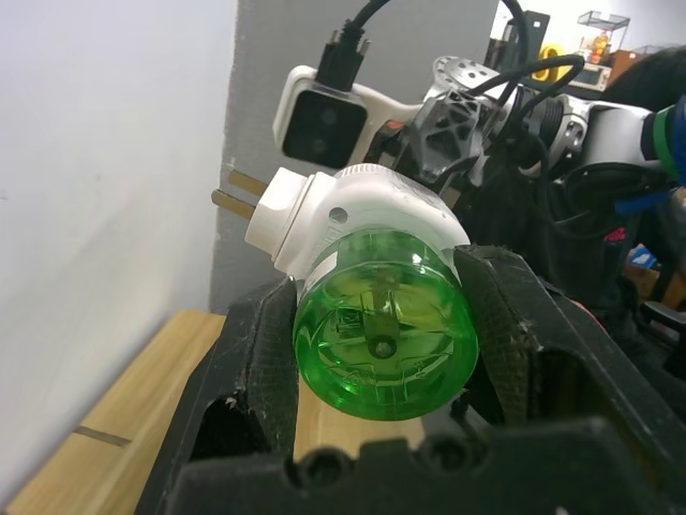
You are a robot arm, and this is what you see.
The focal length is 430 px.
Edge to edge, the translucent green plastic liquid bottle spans 39 millimetres.
